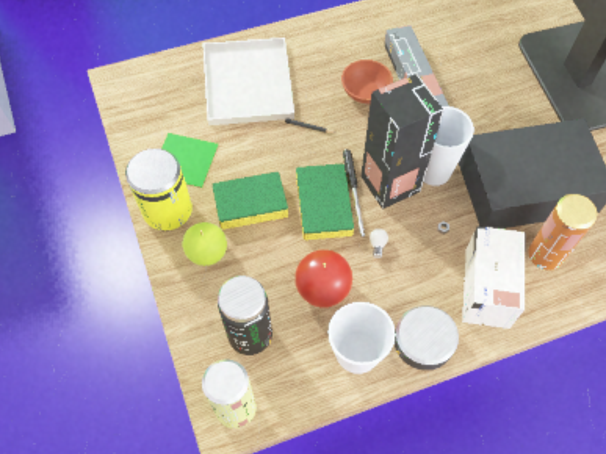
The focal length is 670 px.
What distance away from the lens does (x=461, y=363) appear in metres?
0.902

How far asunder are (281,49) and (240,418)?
2.122ft

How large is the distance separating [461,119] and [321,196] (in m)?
0.232

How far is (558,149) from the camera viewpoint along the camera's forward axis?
995 millimetres

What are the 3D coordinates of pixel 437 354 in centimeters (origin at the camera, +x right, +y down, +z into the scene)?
(17.9, 17.0, 87.3)

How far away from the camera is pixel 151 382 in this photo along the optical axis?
1616 mm

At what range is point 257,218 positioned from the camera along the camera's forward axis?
0.997 m

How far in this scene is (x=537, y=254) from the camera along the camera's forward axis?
0.949 metres

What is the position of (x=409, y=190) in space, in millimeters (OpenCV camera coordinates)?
(161, -54, 1011)

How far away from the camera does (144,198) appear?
924 millimetres

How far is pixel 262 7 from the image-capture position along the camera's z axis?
2.217m

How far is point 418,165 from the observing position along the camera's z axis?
0.958 m

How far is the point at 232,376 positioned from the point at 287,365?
15.6 centimetres

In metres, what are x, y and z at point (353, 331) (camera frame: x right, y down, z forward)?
(0.069, 0.144, 0.915)

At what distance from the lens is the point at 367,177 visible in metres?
1.025
